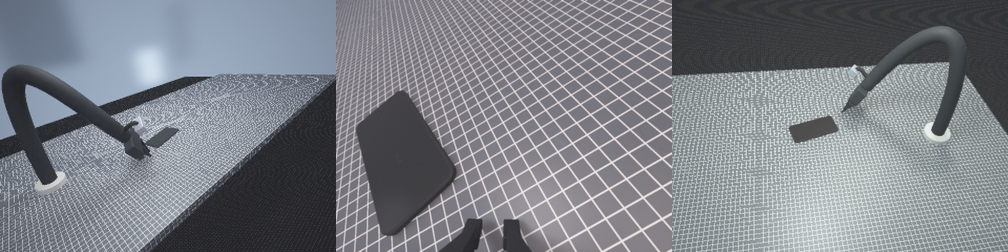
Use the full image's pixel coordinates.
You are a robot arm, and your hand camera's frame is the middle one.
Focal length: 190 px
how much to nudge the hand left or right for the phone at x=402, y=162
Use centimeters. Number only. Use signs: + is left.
+8.8

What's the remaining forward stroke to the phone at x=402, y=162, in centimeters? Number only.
5.3

